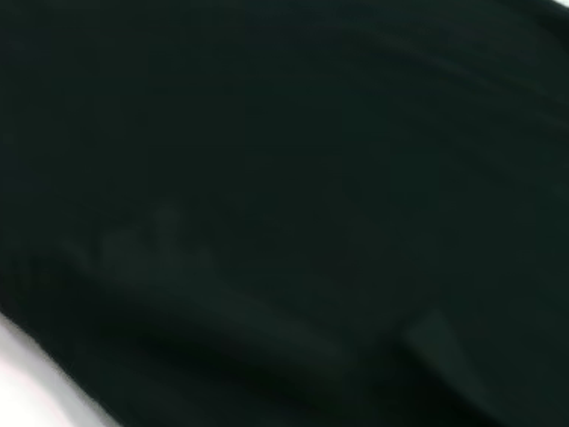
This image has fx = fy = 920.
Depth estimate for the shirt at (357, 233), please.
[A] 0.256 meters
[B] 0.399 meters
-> B
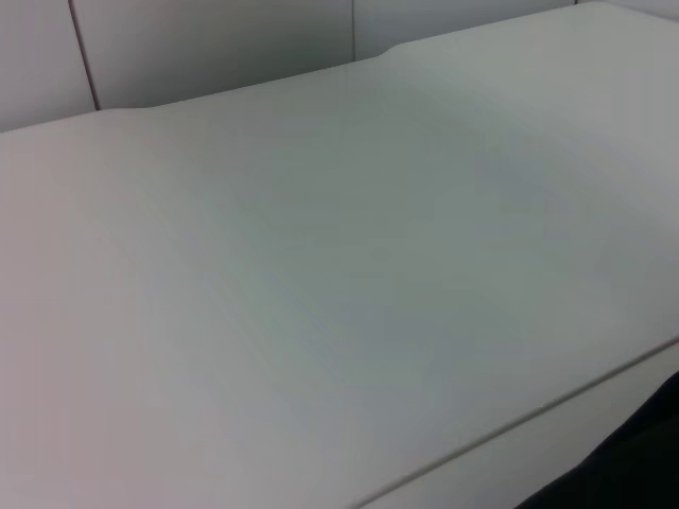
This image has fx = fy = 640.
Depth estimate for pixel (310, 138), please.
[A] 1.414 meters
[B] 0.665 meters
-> B
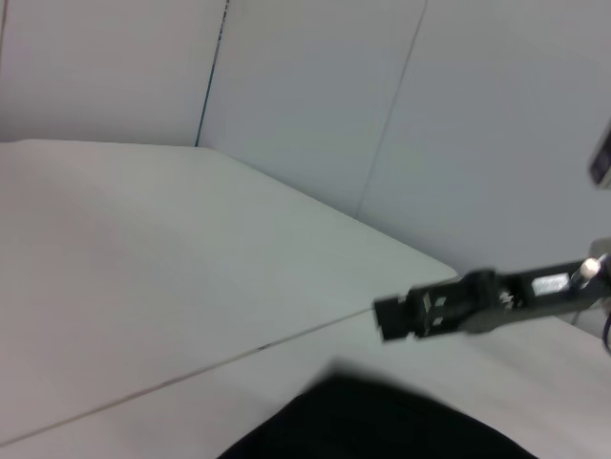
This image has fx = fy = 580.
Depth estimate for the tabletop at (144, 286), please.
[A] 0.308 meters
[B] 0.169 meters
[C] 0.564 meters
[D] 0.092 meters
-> C
